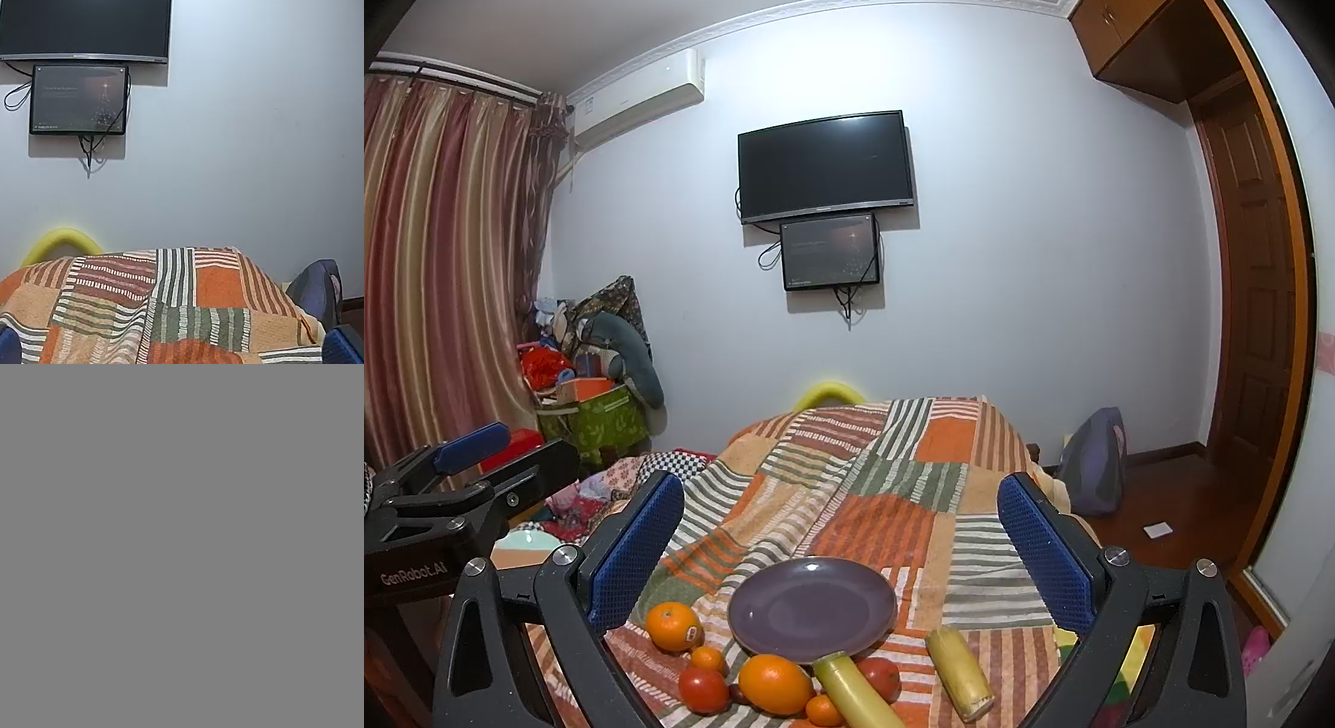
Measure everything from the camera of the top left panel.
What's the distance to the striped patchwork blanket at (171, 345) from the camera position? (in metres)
Approximately 0.60 m
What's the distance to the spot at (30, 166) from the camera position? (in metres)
Approximately 1.45 m
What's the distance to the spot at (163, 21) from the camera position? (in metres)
Approximately 1.45 m
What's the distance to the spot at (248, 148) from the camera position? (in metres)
Approximately 1.69 m
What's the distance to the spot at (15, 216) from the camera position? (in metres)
Approximately 1.45 m
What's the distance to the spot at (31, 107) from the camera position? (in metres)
Approximately 1.35 m
